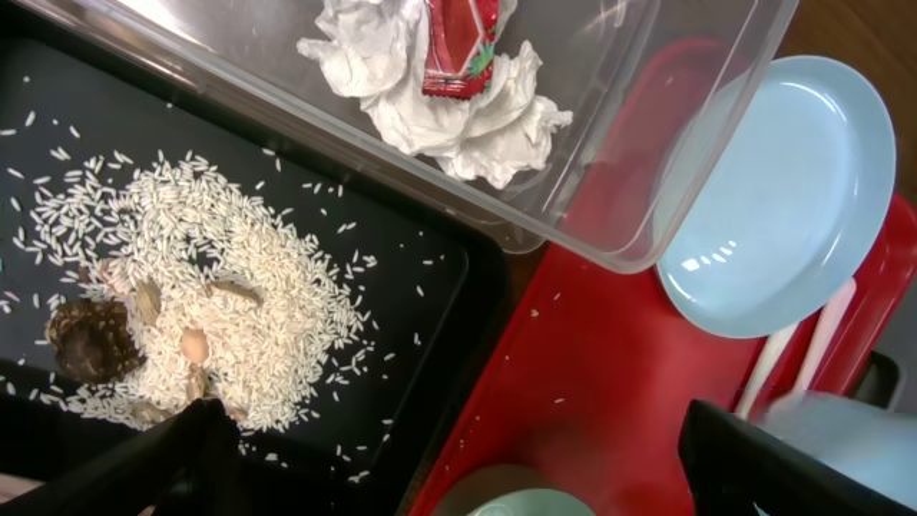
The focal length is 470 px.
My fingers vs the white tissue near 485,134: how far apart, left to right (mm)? right 13
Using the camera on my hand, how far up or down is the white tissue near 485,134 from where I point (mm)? up 26
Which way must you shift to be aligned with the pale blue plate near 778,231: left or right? right
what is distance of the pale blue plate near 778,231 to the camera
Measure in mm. 331
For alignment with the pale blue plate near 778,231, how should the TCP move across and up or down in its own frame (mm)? right 229, then down 55
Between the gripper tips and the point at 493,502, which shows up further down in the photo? the point at 493,502
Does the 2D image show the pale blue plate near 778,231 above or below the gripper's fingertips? above
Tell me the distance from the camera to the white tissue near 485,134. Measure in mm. 235
